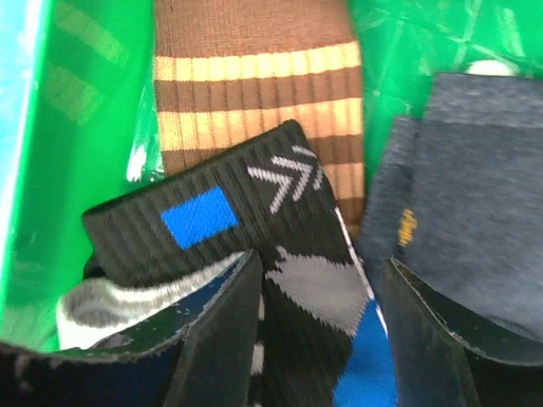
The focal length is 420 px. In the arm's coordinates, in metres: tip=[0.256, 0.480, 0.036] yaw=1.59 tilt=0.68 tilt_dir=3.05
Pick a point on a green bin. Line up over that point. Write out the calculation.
Green bin: at (11, 113)
Going straight down, the gripper lands at: (316, 266)
Error right in the picture ≈ -0.073 m
Error up in the picture ≈ 0.052 m
Picture right, in the arm's axes = (cos(yaw), sin(yaw)) = (cos(1.59), sin(1.59)) = (-0.019, 1.000)
Picture up, in the arm's axes = (-sin(yaw), cos(yaw)) = (-1.000, -0.019)
Move = error right × picture right + error up × picture up = -0.073 × (-0.019, 1.000) + 0.052 × (-1.000, -0.019) = (-0.051, -0.074) m
Goal = tip + move = (0.256, 0.480) + (-0.051, -0.074) = (0.205, 0.406) m
Distance to move = √((-0.051)² + (-0.074)²) = 0.090 m
Lined up to begin with (within 0.02 m)? 0.090 ≥ 0.02, so no
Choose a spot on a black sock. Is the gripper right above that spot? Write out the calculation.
Black sock: at (286, 202)
Going straight down, the gripper lands at: (316, 266)
Error right in the picture ≈ -0.011 m
Error up in the picture ≈ 0.024 m
Picture right, in the arm's axes = (cos(yaw), sin(yaw)) = (cos(1.59), sin(1.59)) = (-0.019, 1.000)
Picture up, in the arm's axes = (-sin(yaw), cos(yaw)) = (-1.000, -0.019)
Move = error right × picture right + error up × picture up = -0.011 × (-0.019, 1.000) + 0.024 × (-1.000, -0.019) = (-0.024, -0.011) m
Goal = tip + move = (0.256, 0.480) + (-0.024, -0.011) = (0.232, 0.469) m
Distance to move = √((-0.024)² + (-0.011)²) = 0.026 m
Lined up (within 0.02 m)? 0.026 ≥ 0.02, so no
